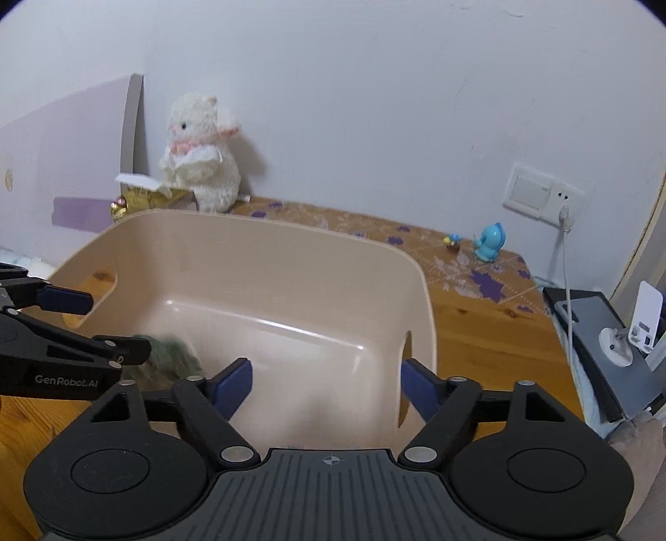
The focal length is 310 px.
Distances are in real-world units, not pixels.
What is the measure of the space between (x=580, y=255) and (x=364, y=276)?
570mm

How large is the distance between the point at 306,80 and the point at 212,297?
0.408 meters

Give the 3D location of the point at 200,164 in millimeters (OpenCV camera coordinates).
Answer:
(-222, -214, 454)

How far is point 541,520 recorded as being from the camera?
0.032 meters

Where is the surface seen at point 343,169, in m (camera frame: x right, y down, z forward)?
(0.020, -0.228, 0.546)

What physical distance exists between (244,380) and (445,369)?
0.253m

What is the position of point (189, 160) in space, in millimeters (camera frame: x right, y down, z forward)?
(-238, -220, 445)

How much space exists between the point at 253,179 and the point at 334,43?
0.318 m

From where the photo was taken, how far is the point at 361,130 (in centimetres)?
49.5

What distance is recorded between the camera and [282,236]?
27.6cm

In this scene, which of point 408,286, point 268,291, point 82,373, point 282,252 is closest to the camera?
point 82,373

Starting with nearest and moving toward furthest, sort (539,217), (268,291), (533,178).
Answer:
(268,291), (533,178), (539,217)

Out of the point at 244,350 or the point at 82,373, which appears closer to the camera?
the point at 82,373

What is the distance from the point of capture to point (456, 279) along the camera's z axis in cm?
44.9

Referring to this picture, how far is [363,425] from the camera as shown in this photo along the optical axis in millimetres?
247

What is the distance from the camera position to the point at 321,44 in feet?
1.336

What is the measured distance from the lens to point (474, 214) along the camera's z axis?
0.538m

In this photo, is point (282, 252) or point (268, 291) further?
point (268, 291)

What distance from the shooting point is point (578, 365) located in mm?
401

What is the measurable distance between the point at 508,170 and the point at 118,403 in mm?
609

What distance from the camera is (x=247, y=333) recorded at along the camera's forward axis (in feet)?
1.044

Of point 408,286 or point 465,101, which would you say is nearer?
point 408,286

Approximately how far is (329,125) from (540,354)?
50.0 centimetres
